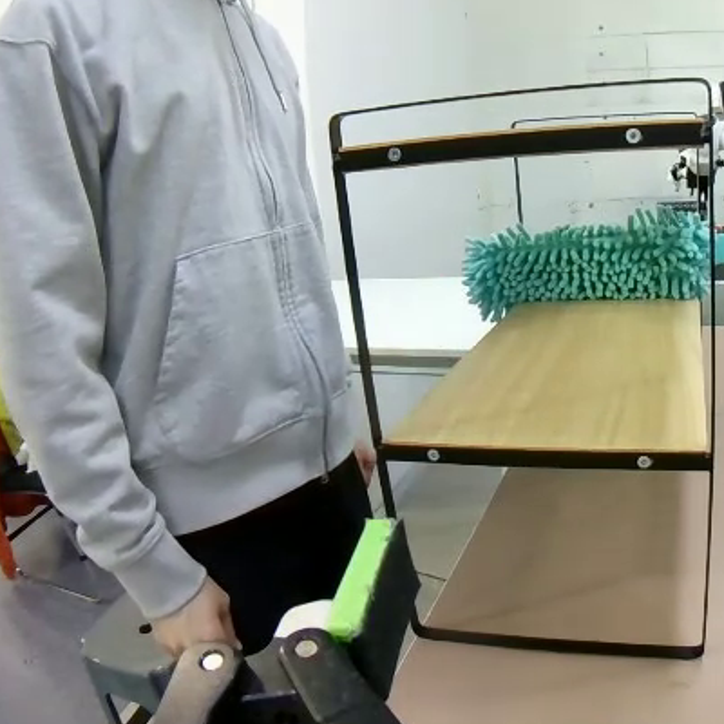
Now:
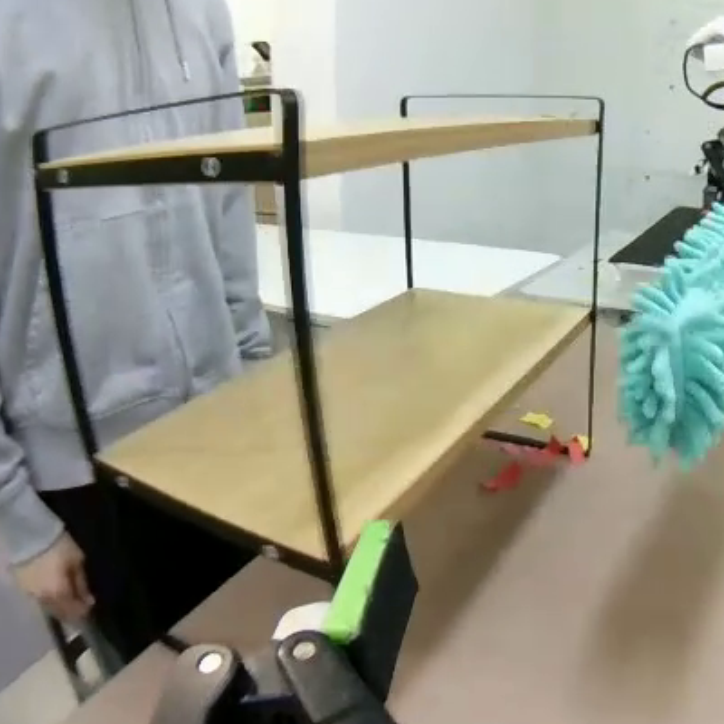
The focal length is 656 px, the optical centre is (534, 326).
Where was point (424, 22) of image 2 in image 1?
[378, 72]
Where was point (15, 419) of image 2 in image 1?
[143, 461]
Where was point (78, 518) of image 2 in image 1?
[221, 560]
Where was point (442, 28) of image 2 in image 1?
[393, 76]
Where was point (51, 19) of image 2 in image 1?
[168, 40]
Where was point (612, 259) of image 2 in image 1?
hidden
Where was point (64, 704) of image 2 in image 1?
out of view
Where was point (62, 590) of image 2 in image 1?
[215, 637]
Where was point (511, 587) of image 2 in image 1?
[699, 519]
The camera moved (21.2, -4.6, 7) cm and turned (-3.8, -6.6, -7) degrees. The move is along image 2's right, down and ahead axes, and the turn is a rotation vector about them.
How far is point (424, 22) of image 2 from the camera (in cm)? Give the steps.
Same point in image 1: (378, 72)
Lens distortion: too large to triangulate
Depth: about 221.5 cm
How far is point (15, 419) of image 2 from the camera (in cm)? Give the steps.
Same point in image 1: (143, 461)
Lens distortion: too large to triangulate
Depth: about 51.1 cm
